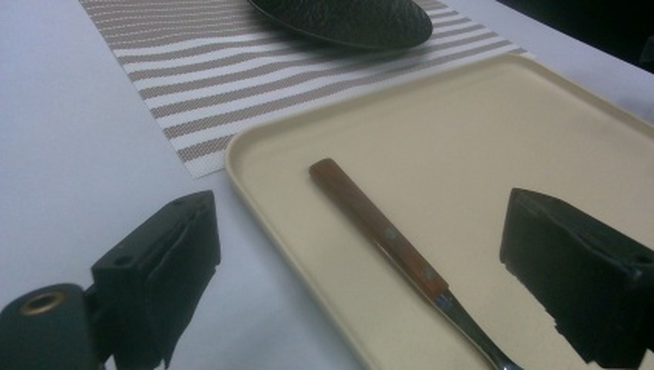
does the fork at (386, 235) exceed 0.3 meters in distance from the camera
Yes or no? No.
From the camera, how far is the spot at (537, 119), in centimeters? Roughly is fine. 31 centimeters.
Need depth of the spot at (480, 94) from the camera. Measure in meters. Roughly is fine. 0.32 meters.
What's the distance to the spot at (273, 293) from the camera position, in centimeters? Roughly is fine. 15 centimeters.
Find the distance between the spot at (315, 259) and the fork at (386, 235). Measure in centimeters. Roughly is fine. 4 centimeters.
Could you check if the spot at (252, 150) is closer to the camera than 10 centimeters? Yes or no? No.
